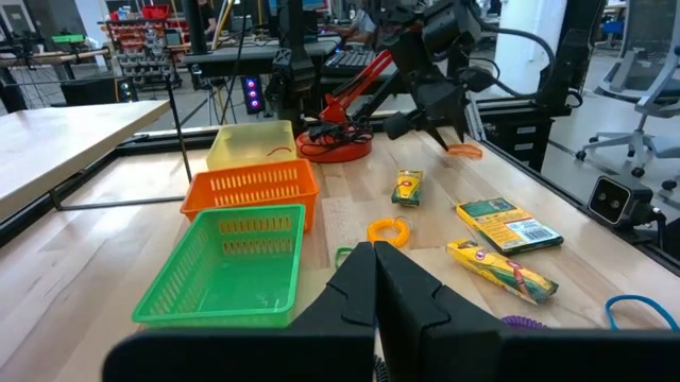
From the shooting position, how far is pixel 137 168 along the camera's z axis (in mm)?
642

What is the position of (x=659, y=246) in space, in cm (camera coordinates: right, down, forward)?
(33.1, 5.5, 35.6)

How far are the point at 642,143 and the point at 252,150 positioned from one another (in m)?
2.864

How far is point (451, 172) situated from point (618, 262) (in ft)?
0.836

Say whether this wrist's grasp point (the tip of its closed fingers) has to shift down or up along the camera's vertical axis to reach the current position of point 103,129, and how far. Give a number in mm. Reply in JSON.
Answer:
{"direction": "up", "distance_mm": 84}

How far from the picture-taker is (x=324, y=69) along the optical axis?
103.5cm

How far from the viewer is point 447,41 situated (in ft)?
1.602

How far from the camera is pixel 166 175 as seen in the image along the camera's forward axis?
604mm

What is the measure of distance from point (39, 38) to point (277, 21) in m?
4.450

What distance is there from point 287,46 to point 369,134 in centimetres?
23.4

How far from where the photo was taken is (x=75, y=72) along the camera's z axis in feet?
13.541

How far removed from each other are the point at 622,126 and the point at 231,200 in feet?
12.630

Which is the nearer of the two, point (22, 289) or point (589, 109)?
point (22, 289)

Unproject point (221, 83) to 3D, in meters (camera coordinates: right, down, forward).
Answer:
(-0.413, -0.378, 1.166)

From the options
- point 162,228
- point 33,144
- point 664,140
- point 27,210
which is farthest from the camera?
point 664,140

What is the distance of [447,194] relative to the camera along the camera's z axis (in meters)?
0.484

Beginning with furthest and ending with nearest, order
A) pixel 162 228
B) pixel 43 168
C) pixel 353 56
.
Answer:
1. pixel 353 56
2. pixel 162 228
3. pixel 43 168

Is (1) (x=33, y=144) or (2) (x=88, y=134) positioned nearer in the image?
(1) (x=33, y=144)

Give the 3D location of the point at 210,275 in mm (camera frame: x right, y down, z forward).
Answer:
(-135, 83, 349)

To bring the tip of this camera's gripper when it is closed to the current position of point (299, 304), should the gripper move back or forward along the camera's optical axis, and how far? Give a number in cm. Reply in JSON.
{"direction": "forward", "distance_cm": 20.6}

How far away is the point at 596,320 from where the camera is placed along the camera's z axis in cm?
27.9

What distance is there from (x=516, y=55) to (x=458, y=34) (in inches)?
140.87

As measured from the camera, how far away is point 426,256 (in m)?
0.365

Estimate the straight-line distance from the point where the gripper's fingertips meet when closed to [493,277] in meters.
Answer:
0.247

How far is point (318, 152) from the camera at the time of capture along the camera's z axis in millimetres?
597

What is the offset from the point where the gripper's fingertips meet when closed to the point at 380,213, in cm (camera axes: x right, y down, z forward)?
(3.9, 0.6, 34.0)

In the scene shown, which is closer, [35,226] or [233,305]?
[233,305]
